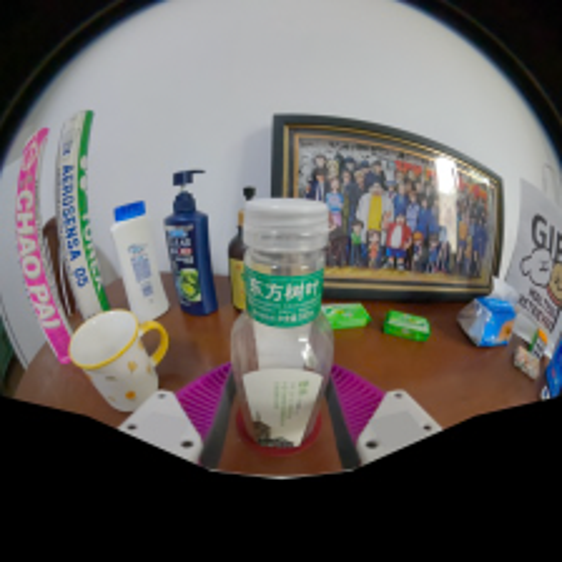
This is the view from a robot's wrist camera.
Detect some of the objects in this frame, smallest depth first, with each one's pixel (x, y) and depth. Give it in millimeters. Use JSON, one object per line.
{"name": "white yellow mug", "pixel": [106, 347], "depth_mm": 181}
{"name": "white bottle blue cap", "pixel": [136, 209], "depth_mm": 263}
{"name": "dark blue pump bottle", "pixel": [186, 232], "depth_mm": 289}
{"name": "green packet", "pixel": [397, 324], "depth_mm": 304}
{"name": "brown glass bottle", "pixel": [237, 247], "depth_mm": 314}
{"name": "green packet", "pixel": [337, 314], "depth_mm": 332}
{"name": "framed group photo", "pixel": [412, 217], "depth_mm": 356}

